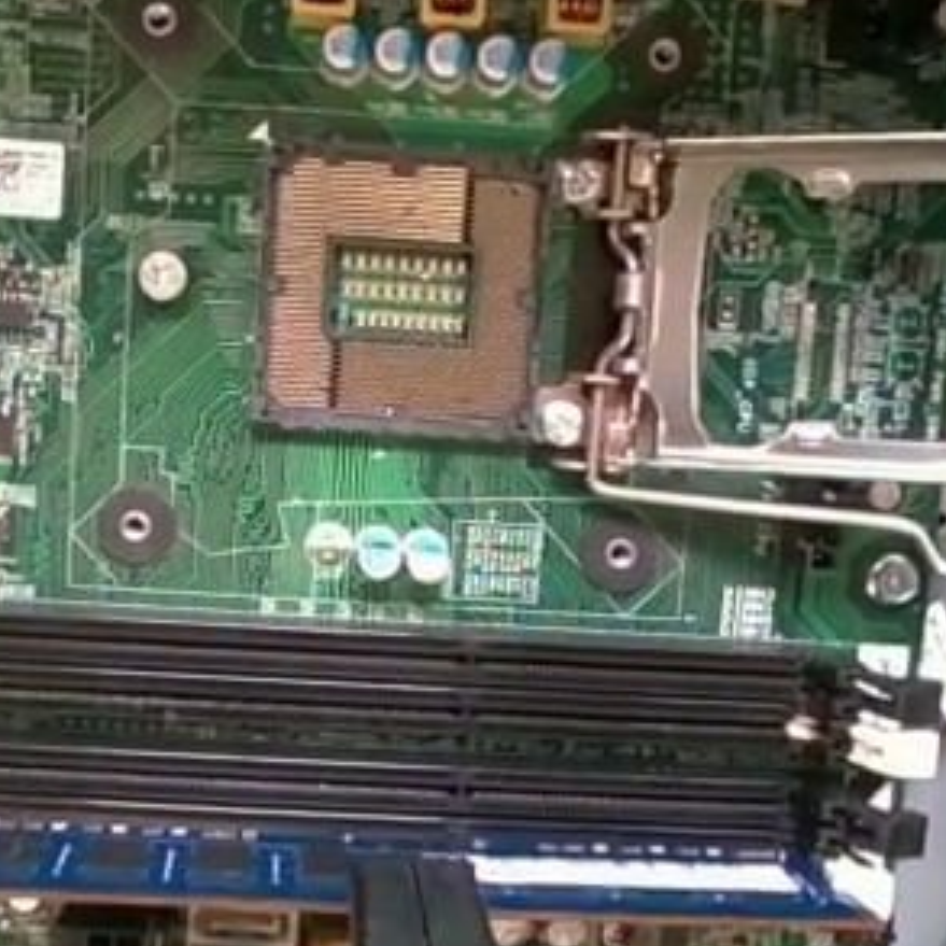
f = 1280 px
Which way should I slide the crop box to centre the long blue ram stick at 640,879, left or right?
right

After a vertical flip of this frame, where would the green printed motherboard at 192,453 appear: right or left?
left

If the square socket at 408,276 is going to bump into the long blue ram stick at 640,879 by moving sideways, it has to move which way in the picture, right or left?
right

If you slide a card upward over the picture from the bottom, which of the square socket at 408,276 or the long blue ram stick at 640,879 disappears later?
the square socket

